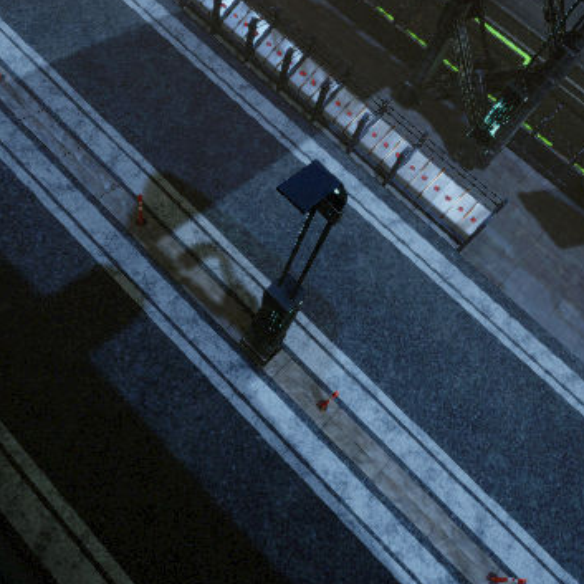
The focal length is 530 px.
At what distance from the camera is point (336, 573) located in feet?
28.6

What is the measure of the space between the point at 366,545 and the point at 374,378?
9.33ft

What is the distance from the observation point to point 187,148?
38.2 ft

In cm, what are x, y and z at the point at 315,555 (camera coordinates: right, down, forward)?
(38, 417, 875)

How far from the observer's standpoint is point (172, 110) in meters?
12.0

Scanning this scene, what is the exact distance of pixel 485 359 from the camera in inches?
433

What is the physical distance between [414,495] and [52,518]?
5.85m

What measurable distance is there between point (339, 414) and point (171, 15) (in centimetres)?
1081

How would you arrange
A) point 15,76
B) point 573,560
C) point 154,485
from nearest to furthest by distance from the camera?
1. point 154,485
2. point 573,560
3. point 15,76

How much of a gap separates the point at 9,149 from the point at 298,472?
27.7 feet

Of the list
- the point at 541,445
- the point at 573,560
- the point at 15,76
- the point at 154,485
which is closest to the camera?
the point at 154,485

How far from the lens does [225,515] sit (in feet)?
28.6

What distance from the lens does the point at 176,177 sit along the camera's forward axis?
11244 mm

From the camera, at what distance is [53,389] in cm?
894

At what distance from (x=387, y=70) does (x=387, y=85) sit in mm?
599

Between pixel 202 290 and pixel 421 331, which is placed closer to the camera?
pixel 202 290

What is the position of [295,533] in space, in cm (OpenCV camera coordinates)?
(6, 387, 882)

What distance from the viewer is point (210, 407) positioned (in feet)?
30.7

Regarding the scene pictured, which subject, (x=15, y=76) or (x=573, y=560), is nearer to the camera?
(x=573, y=560)

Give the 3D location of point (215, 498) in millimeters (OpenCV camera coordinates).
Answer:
(-1215, 3298, 8781)

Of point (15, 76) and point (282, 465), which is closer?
point (282, 465)

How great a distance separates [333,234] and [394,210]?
173 centimetres

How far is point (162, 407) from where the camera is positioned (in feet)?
30.2
